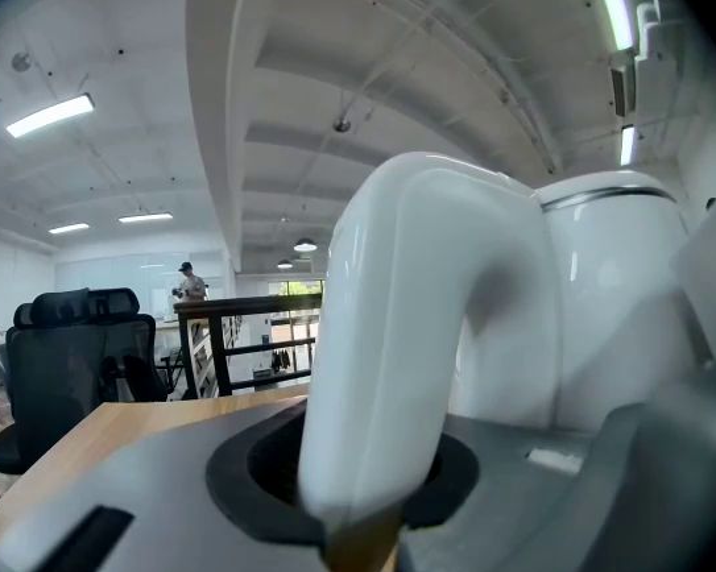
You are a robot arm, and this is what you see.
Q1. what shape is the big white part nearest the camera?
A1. A thick, rounded arch

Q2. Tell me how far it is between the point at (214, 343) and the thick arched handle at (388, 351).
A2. 0.972 m

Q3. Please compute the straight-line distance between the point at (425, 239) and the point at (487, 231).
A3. 0.033 m

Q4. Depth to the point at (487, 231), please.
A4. 0.079 m

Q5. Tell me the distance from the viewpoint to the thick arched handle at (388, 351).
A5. 0.067 m

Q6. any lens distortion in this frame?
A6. Yes, strong fisheye-style bending

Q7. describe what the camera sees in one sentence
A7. A wide-angle view of a glossy white object with a thick curved handle close to the gripper, with office chairs, a dark railing and a person in a cap in the background.

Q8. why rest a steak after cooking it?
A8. So the juices redistribute and stay in

